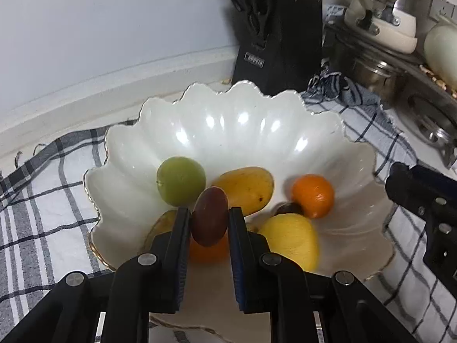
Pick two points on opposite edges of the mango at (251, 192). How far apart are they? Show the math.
Physical span ≈ 4.6 cm
Endpoints: (233, 170), (264, 207)
Apparent span = sqrt((264 - 233)^2 + (207 - 170)^2) = 48 px
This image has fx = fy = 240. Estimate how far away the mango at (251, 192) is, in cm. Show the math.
Depth = focal length * physical span / apparent span = 240 * 4.6 / 48 = 23.0 cm
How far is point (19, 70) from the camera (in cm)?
25.1
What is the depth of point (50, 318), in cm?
4.7
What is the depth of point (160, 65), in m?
0.375
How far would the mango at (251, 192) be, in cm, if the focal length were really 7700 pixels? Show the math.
Depth = focal length * physical span / apparent span = 7700 * 4.6 / 48 = 737.9 cm
